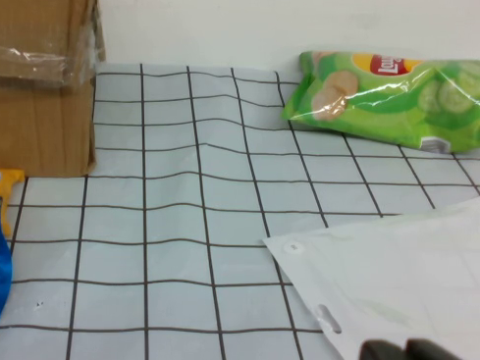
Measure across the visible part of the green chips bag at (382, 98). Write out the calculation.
True span ≈ 7.8 cm
Edges: (380, 140), (386, 56)
Apparent span = √((386 − 380)² + (140 − 56)²) = 84 px
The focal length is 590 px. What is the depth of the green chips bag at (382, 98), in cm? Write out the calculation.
Distance = focal length × true span / apparent span = 590 × 7.8 / 84 = 54.8 cm
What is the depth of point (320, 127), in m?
0.571
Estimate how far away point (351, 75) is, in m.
0.555
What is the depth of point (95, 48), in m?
0.424
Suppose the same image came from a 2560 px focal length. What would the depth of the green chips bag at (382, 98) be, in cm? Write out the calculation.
Distance = focal length × true span / apparent span = 2560 × 7.8 / 84 = 237.7 cm
